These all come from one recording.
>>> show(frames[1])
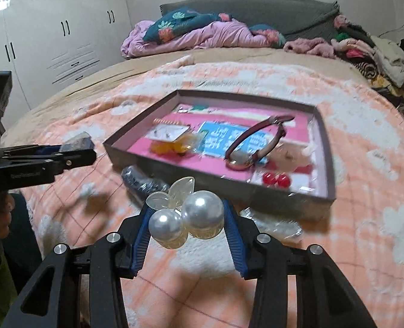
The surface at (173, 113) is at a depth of 14.9 in.
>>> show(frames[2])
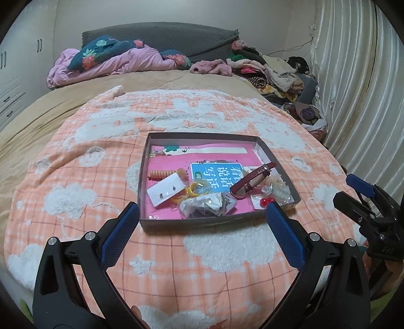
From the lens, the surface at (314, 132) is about 49.0 in away.
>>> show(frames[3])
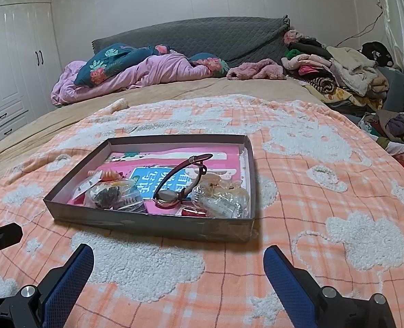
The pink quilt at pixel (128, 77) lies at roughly 57.9 in from the camera.
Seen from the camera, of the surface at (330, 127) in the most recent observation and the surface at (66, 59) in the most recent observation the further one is the surface at (66, 59) in the most recent observation.
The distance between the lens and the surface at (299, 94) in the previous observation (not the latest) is 60.0 in.
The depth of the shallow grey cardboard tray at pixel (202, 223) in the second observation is 8.8 in.
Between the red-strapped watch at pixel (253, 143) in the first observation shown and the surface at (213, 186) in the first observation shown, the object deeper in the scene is the red-strapped watch at pixel (253, 143) in the first observation shown.
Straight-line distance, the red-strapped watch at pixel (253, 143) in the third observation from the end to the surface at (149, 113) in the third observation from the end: 7.8 in.
